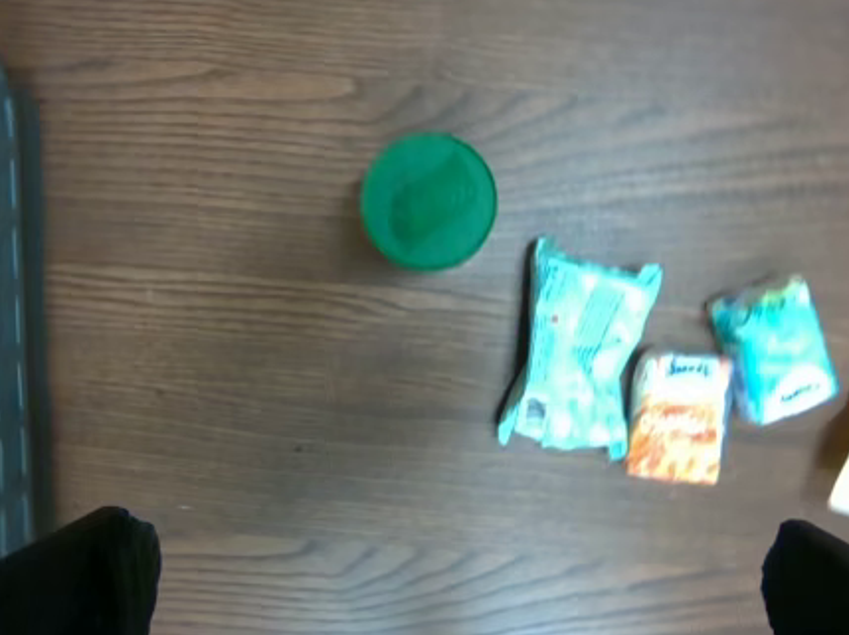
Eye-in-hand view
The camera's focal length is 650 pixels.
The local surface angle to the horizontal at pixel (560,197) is 0°.
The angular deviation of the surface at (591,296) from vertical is 72°.
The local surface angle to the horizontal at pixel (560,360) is 12°.
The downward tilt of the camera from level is 85°.
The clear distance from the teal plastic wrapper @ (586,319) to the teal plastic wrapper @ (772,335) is 3.9 cm.
